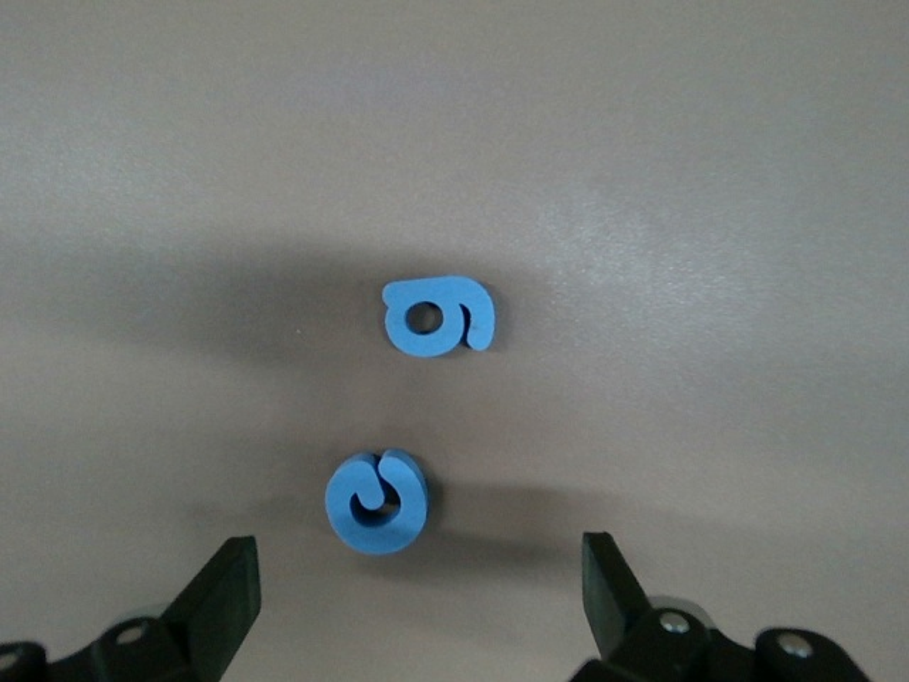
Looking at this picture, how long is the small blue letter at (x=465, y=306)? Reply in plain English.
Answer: Somewhere around 0.033 m.
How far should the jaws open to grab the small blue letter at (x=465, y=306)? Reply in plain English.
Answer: I'd say 0.023 m.
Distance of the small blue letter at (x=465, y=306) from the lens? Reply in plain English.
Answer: About 0.166 m.
